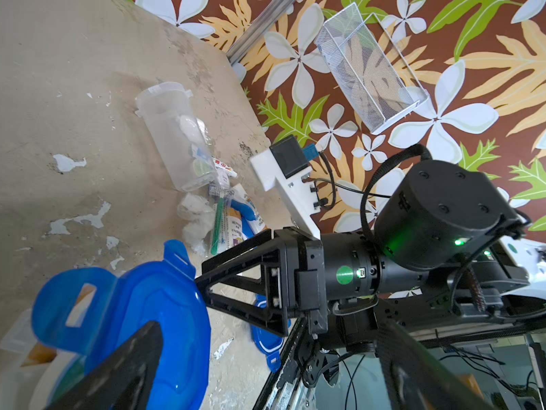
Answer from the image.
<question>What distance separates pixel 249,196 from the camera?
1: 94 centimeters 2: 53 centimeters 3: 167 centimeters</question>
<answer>2</answer>
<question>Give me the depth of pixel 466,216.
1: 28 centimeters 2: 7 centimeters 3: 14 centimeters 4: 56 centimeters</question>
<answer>3</answer>
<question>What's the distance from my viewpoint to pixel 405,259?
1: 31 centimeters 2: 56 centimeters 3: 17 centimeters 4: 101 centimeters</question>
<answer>3</answer>
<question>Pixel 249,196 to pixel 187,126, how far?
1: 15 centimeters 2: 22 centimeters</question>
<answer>2</answer>
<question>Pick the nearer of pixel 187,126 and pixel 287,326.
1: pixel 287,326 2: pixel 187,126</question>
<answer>1</answer>
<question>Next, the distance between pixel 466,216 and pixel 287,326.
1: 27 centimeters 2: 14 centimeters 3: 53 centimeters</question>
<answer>2</answer>
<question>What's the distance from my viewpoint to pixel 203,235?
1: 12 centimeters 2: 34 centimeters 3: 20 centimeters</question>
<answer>2</answer>
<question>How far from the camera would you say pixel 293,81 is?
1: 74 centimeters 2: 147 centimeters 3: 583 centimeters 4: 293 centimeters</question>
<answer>1</answer>
